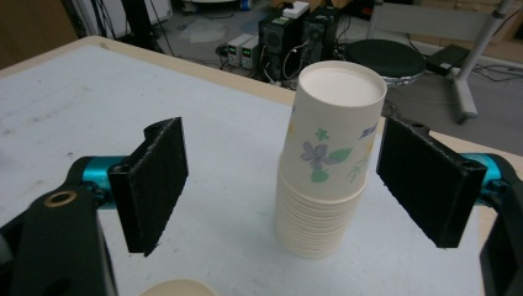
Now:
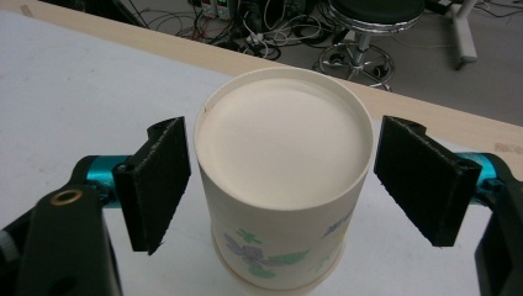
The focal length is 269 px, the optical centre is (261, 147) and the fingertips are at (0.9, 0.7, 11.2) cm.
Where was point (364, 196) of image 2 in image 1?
[374, 189]
